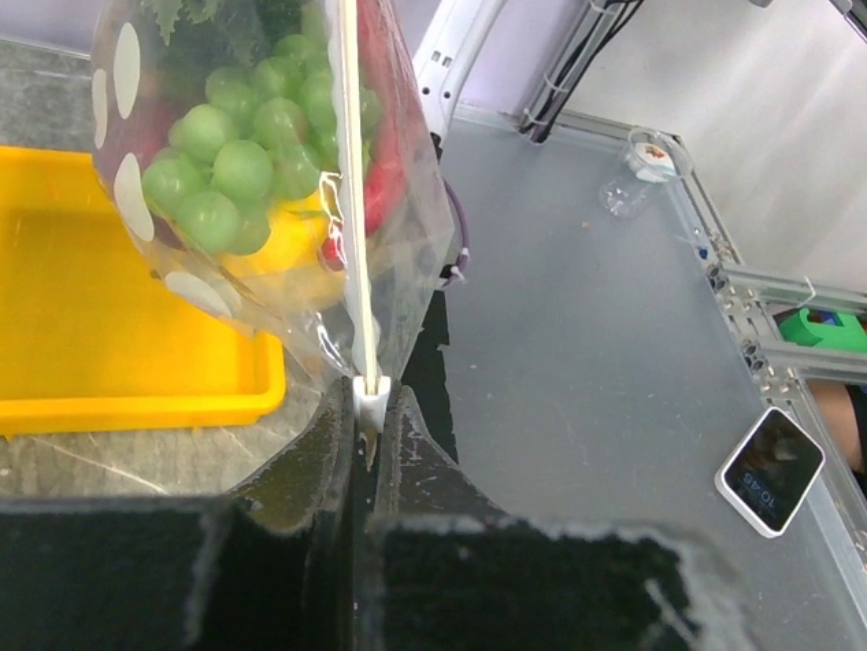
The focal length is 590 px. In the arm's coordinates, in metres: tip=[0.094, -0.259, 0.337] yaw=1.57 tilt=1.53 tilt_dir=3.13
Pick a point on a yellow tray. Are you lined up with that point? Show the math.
Yellow tray: at (6, 329)
Spot straight below the gripper: (266, 627)
Gap right in the image ≈ -0.234 m
Gap up in the image ≈ 0.196 m
Image right, in the arm's axes = (cos(yaw), sin(yaw)) = (cos(1.57), sin(1.57)) = (0.001, 1.000)
Image up, in the arm's axes = (-sin(yaw), cos(yaw)) = (-1.000, 0.001)
Move = gap right × image right + gap up × image up = -0.234 × (0.001, 1.000) + 0.196 × (-1.000, 0.001) = (-0.196, -0.234) m
Target = tip + move = (0.094, -0.259) + (-0.196, -0.234) = (-0.102, -0.493) m
Length of the move = √((-0.196)² + (-0.234)²) = 0.305 m
Lined up (within 0.02 m)? 0.305 ≥ 0.02, so no
